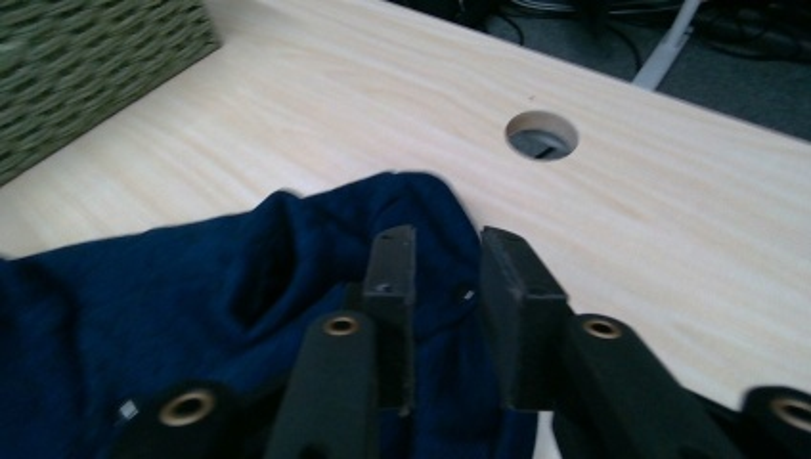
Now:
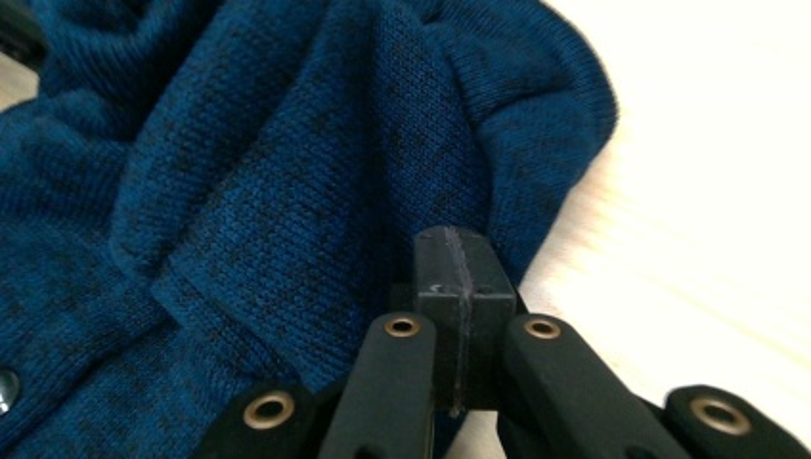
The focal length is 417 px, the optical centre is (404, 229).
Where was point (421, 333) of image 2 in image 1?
on the gripper
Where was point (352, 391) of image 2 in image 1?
on the gripper
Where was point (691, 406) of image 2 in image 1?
on the gripper
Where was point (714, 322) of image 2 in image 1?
out of view
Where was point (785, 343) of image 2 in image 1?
out of view
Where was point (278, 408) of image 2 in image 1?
on the gripper
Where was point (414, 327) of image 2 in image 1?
on the gripper
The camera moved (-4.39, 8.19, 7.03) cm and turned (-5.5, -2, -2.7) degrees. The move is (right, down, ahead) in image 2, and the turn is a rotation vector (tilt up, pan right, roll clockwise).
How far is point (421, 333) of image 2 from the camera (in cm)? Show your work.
Match in image 1: it moves with the camera, so can't triangulate
Estimated depth ≈ 6.8 cm
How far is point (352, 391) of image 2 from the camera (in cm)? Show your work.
Match in image 1: it moves with the camera, so can't triangulate
Estimated depth ≈ 5.6 cm
